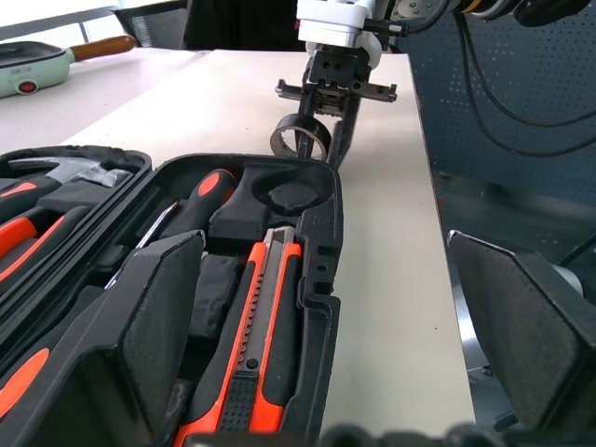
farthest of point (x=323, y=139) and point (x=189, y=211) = point (x=323, y=139)
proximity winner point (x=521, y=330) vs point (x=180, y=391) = point (x=521, y=330)
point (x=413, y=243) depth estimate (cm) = 24.5
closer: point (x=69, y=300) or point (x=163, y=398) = point (x=163, y=398)
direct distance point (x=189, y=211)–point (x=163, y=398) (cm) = 17.1
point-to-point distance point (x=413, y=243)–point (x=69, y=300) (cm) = 20.4
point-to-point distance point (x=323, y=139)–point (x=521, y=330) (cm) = 23.6
